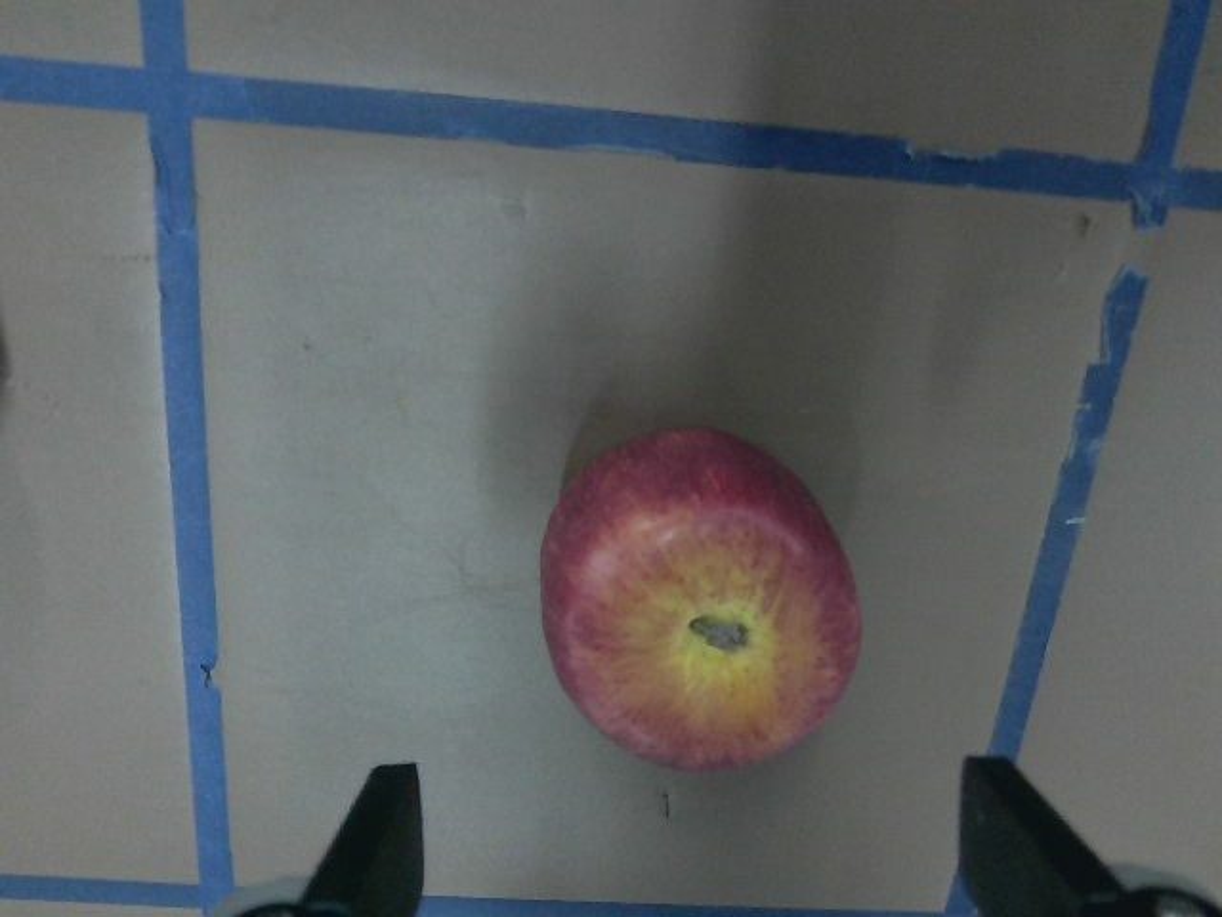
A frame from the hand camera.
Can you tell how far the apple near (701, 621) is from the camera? 18.6cm.
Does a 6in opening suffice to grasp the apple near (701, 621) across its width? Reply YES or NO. YES.
